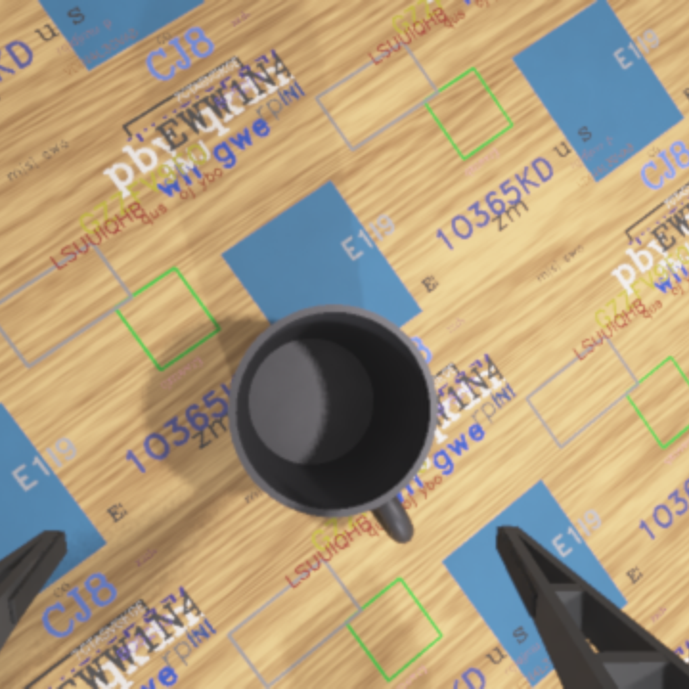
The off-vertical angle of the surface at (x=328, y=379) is 90 degrees.
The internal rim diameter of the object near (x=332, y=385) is 7.4 cm.
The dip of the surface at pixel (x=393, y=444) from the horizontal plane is 87 degrees.
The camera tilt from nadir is 10 degrees.
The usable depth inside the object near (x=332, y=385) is 7.5 cm.
